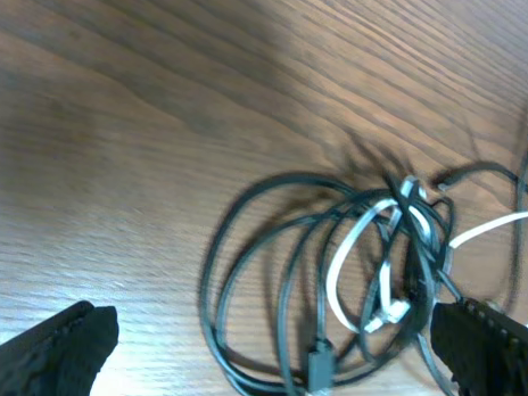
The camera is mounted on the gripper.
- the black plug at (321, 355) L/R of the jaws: Right
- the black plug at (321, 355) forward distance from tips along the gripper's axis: 7.0 centimetres
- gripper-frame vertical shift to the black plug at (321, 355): 9.5 centimetres down
